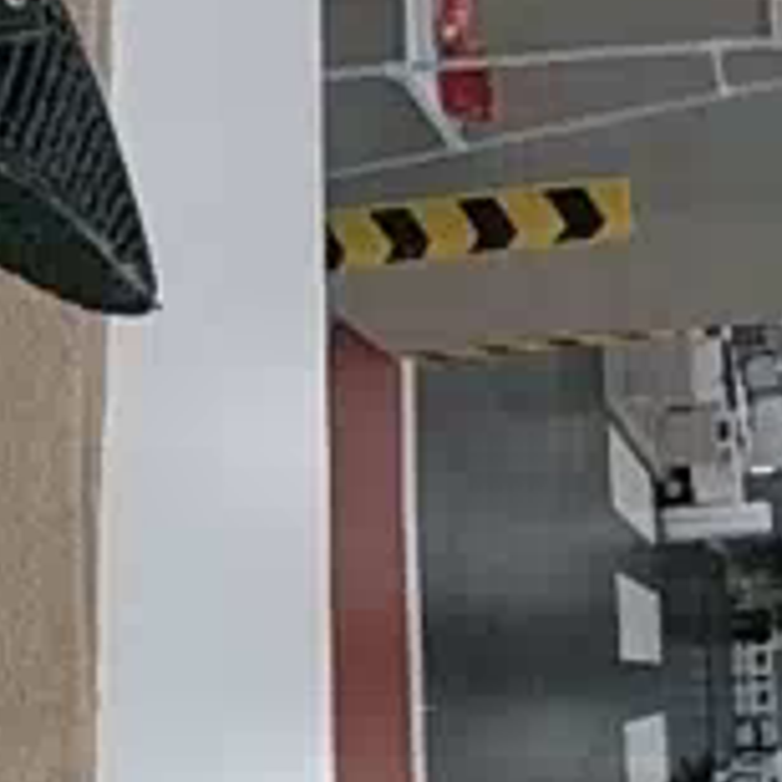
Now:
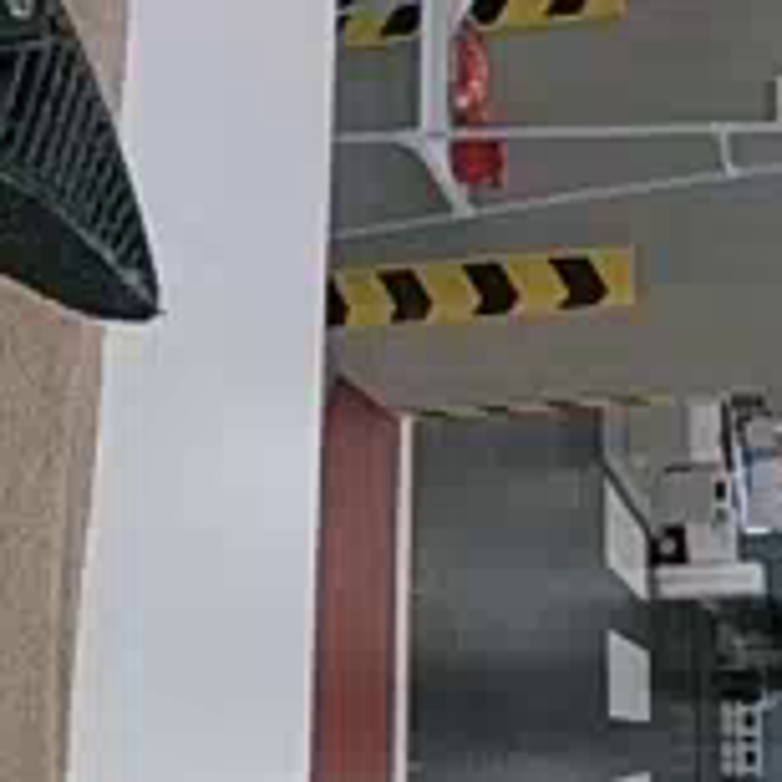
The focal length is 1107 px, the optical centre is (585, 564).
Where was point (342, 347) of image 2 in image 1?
[340, 292]
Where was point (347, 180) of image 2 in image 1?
[337, 121]
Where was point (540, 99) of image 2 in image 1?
[528, 25]
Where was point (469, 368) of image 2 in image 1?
[468, 307]
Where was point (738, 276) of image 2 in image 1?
[736, 200]
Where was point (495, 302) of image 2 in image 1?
[492, 238]
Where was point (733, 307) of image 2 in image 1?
[732, 233]
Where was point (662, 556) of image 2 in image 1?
[668, 497]
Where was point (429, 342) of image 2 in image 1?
[427, 282]
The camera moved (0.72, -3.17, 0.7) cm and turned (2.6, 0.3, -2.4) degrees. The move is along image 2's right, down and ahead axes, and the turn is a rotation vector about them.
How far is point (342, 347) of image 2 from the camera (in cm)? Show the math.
Same point in image 1: (340, 292)
Lens distortion: small
Without the rotation = (340, 292) rotated by (-2.6, -0.3, 2.4) degrees = (347, 334)
Disparity in y = 334 − 347 = -13 px
Pixels from centre = 334 − 564 = -230 px
Depth = (focal length × move down − pixels from centre × move ahead) / disparity = (1107 × (-3.17) − (-230) × 0.7) / (-13) = (-3509.19 − (-161)) / (-13) = -3348.19 / (-13) = 257.6 cm
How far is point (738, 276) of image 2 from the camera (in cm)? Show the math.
Same point in image 1: (736, 200)
Lens distortion: small
Without the rotation = (736, 200) rotated by (-2.6, -0.3, 2.4) degrees = (742, 261)
Disparity in y = 261 − 276 = -15 px
Pixels from centre = 261 − 564 = -303 px
Depth = (focal length × move down − pixels from centre × move ahead) / disparity = (1107 × (-3.17) − (-303) × 0.7) / (-15) = (-3509.19 − (-212.1)) / (-15) = -3297.09 / (-15) = 219.8 cm
